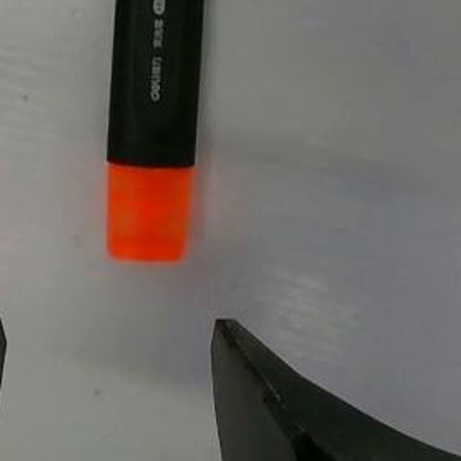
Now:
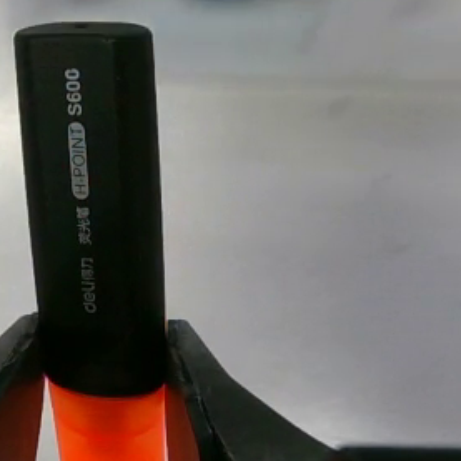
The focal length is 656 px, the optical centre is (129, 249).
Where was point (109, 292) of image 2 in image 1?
moved
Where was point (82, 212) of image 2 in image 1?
moved
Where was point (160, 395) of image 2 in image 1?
on the gripper
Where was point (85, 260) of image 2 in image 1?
moved
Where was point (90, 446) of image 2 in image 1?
moved
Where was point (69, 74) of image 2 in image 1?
moved
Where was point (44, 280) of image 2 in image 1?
moved
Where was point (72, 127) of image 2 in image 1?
moved
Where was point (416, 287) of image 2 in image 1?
out of view
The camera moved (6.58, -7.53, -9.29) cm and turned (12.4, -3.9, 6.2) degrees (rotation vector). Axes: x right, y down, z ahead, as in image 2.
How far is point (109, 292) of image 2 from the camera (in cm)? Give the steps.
Same point in image 1: it moved, so can't triangulate
Depth by eye ≈ 12.6 cm
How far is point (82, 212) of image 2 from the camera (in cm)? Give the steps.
Same point in image 1: it moved, so can't triangulate
Depth by eye ≈ 11.9 cm
